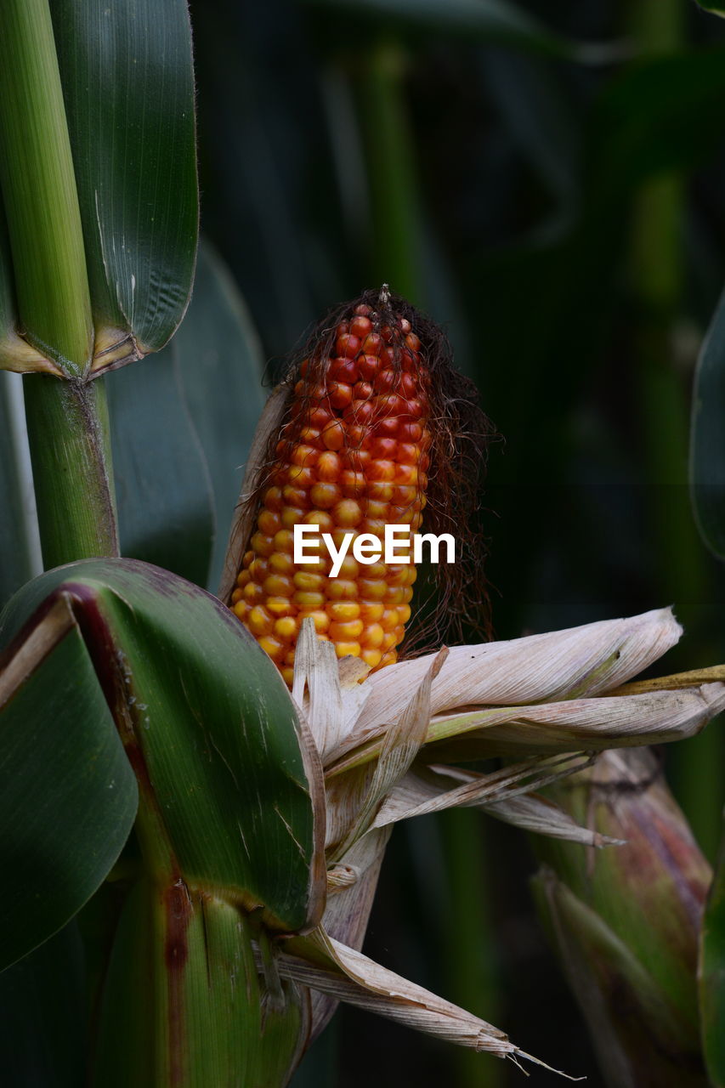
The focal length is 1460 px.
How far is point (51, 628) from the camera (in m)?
0.38
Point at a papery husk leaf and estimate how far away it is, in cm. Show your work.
Location: (523, 671)
Edge pixels: (330, 758), (679, 634)
Apparent size = √((679 - 330)² + (758 - 634)²) = 370 px
Real size ≈ 11.5 cm
Depth = focal length · real size / apparent size = 1460 · 11.5 / 370 = 45.4 cm
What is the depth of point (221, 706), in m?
0.40
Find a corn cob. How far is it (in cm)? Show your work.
Location: (342, 490)
Edge pixels: (290, 683), (384, 291)
Apparent size = √((384 - 290)² + (683 - 291)²) = 403 px
Real size ≈ 12.5 cm
Depth = focal length · real size / apparent size = 1460 · 12.5 / 403 = 45.3 cm
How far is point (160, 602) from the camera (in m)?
0.40
